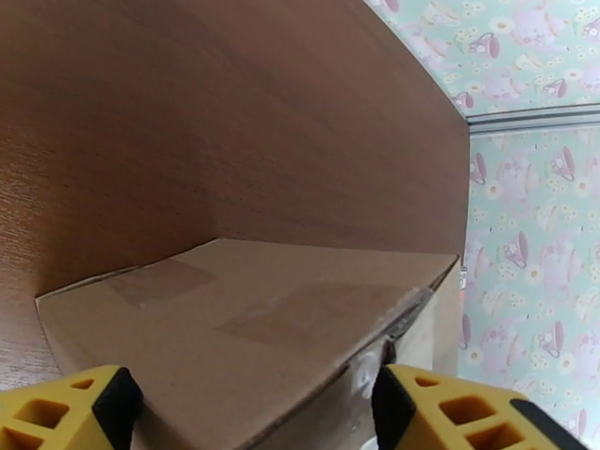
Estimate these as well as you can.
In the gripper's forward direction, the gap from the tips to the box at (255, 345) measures 2.2 centimetres.
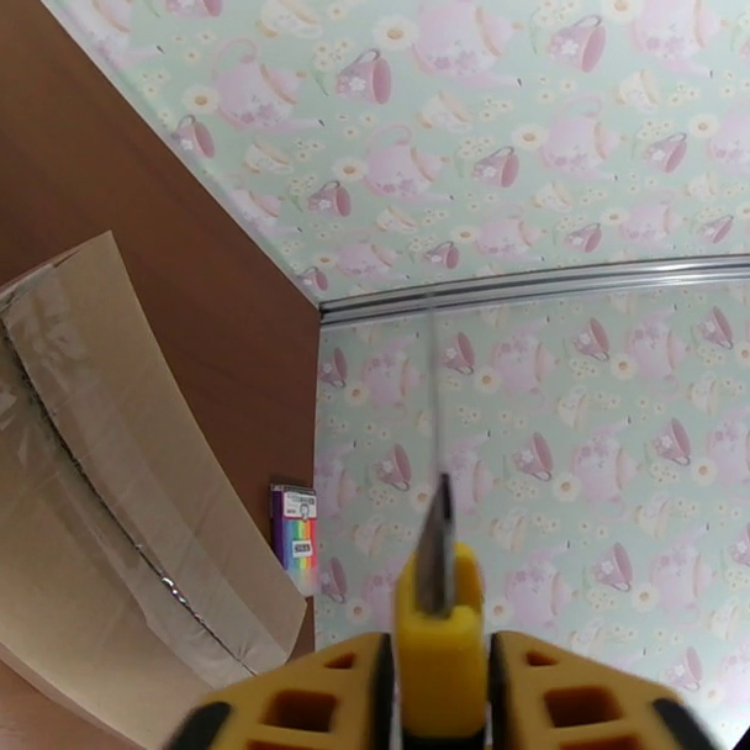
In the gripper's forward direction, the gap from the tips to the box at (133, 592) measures 4.7 centimetres.
